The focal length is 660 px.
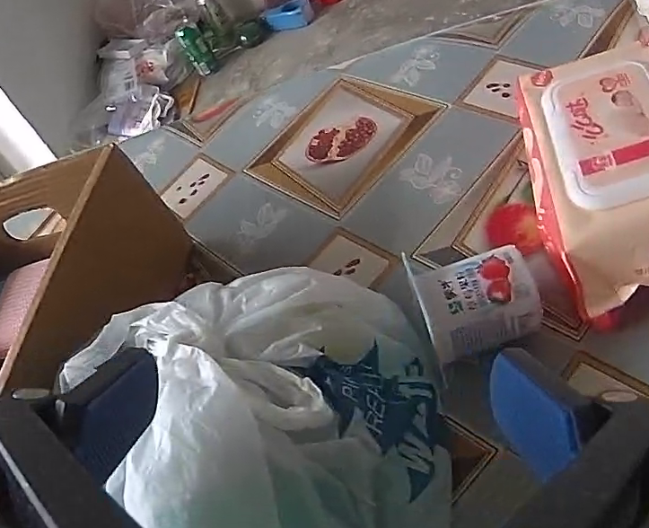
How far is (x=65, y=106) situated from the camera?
1.770 m

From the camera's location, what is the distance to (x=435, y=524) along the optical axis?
0.304 meters

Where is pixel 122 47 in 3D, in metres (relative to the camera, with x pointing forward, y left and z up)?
(1.852, 0.597, 0.630)

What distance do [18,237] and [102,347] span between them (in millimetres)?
292

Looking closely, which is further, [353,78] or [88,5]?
[88,5]

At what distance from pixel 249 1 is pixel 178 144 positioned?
1.435m

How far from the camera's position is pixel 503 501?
31.0 cm

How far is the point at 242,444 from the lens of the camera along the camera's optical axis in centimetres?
28.5

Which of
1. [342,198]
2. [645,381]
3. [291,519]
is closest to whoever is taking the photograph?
[291,519]

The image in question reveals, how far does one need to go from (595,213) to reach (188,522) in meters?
0.255

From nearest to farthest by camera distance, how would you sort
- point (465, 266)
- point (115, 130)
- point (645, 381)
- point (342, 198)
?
point (645, 381)
point (465, 266)
point (342, 198)
point (115, 130)

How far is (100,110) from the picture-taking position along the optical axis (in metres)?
1.809

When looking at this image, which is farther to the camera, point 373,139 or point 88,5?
point 88,5

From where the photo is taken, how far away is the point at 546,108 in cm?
40.5

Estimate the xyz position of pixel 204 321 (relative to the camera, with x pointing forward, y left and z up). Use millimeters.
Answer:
(351, 63, -31)

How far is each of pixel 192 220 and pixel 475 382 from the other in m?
0.314

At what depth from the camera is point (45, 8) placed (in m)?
1.727

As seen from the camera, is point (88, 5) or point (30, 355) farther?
point (88, 5)

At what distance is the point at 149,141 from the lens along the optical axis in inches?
27.94

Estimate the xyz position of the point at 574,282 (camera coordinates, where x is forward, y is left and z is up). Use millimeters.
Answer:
(338, -131, -11)

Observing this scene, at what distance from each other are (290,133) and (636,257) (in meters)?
0.357

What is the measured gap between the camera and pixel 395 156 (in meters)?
0.523

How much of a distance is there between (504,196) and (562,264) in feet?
0.359
